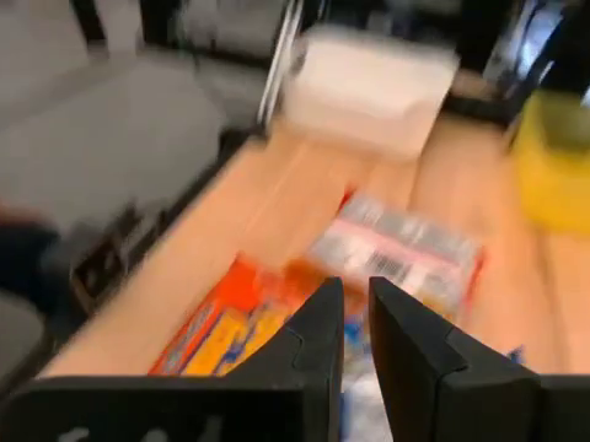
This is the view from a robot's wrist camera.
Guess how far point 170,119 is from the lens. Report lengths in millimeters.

509 millimeters

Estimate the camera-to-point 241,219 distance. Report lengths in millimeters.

374 millimeters

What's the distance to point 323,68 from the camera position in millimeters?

557 millimeters

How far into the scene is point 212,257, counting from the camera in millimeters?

339 millimeters

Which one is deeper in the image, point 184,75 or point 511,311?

Point 184,75

